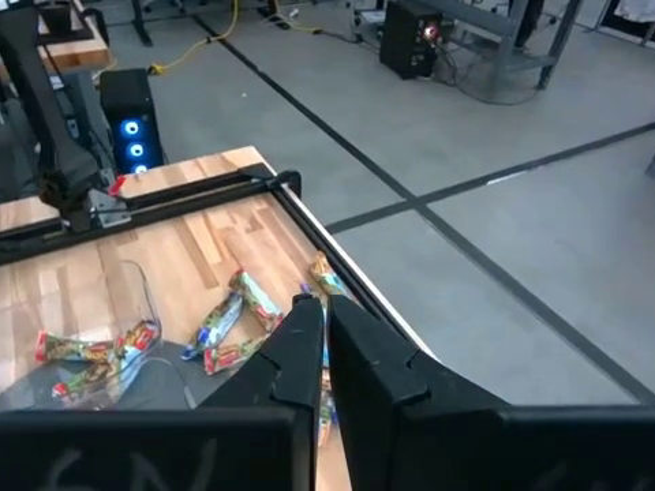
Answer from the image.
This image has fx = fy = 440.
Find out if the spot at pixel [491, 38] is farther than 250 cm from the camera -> Yep.
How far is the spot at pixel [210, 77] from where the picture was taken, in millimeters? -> That's 3487 mm.
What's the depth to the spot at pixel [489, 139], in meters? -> 2.985 m.
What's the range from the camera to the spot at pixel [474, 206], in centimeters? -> Looks like 239.9 cm.
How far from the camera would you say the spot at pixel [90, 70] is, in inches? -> Around 59.3 in.
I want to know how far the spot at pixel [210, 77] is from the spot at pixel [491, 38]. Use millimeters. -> It comes to 2177 mm.
